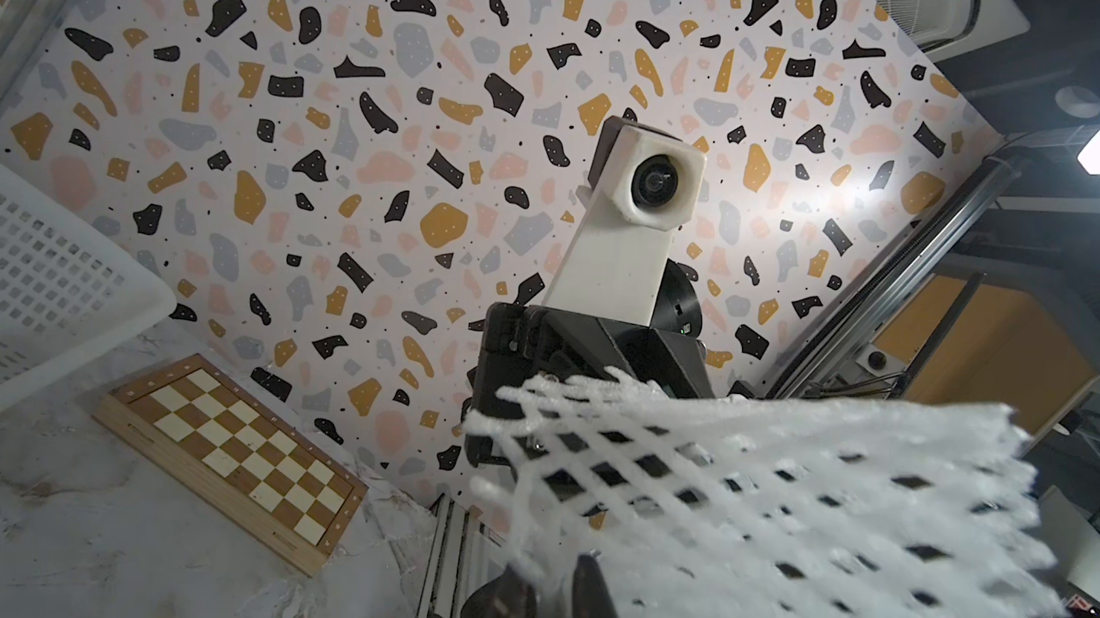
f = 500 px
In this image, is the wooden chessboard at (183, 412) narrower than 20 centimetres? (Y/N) Y.
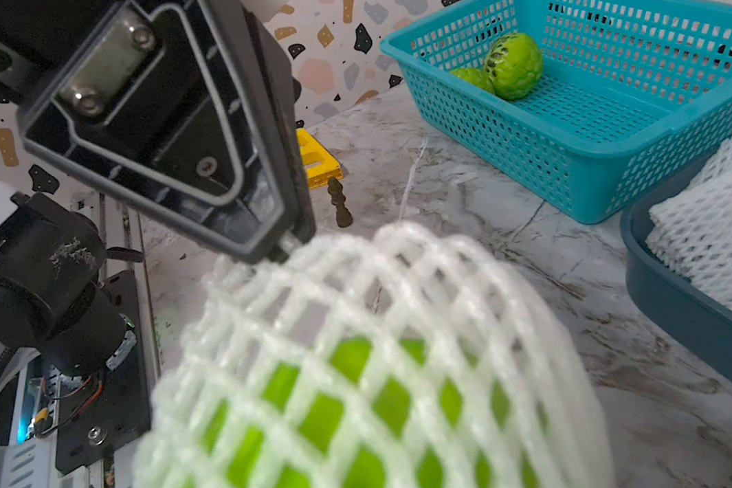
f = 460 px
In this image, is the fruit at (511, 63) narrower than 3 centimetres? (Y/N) N.
